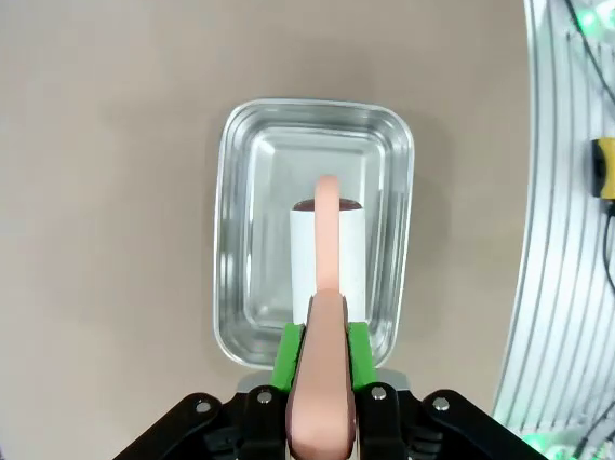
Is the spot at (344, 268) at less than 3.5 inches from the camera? no
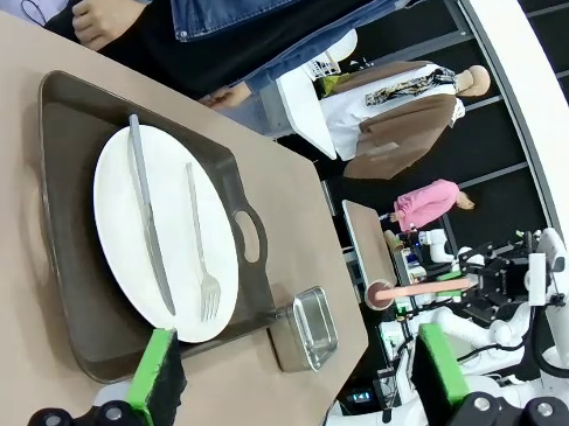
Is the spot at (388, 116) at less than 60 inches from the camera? no
